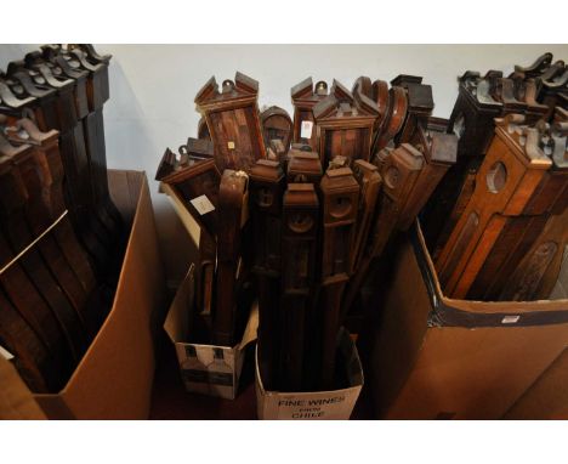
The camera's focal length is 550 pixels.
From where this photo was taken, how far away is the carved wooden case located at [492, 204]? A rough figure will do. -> 105cm.
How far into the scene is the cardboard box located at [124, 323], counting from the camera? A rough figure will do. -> 114cm.
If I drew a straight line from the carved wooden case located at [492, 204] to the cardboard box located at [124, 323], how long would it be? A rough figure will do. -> 77cm.
